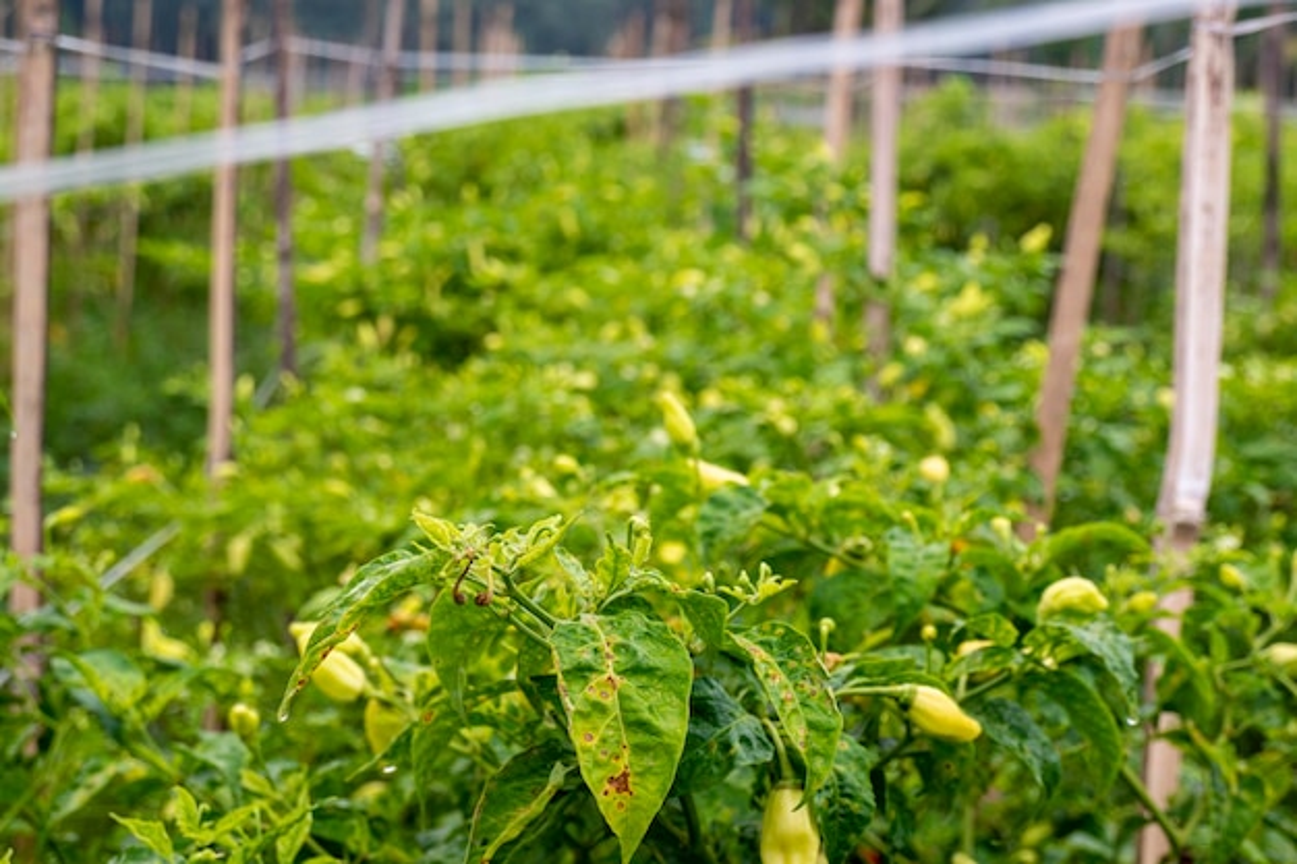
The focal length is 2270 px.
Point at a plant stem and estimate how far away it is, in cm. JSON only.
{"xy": [1153, 809], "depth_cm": 126.6}
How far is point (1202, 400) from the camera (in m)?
1.47
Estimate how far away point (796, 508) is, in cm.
123.9
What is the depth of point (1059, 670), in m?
1.13
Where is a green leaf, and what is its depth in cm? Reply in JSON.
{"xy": [796, 695], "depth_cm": 97.5}
